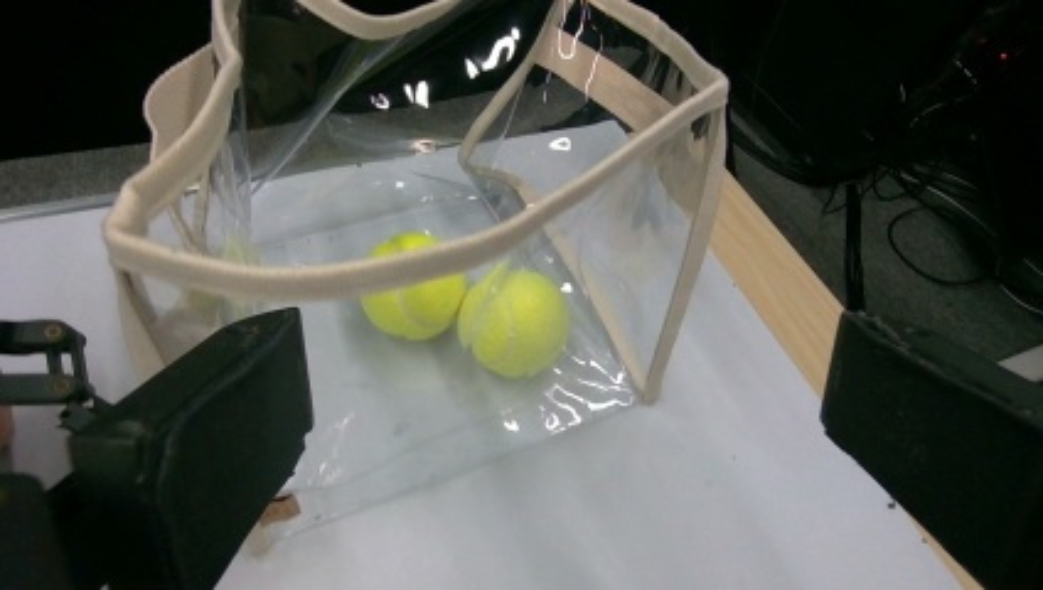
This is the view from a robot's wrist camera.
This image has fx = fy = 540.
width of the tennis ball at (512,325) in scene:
6 cm
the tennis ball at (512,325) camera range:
30 cm
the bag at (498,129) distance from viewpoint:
38 cm
